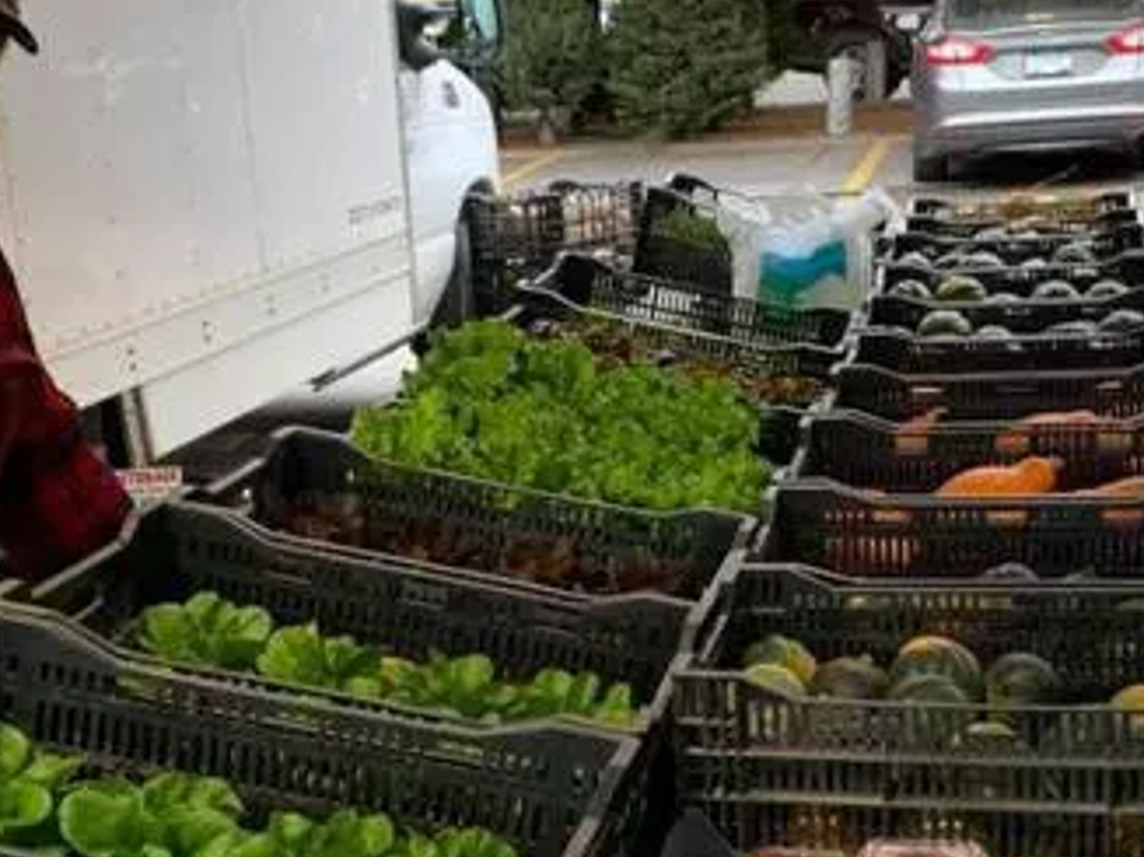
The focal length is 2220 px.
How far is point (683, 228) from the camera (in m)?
6.20
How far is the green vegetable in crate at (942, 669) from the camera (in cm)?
280.9
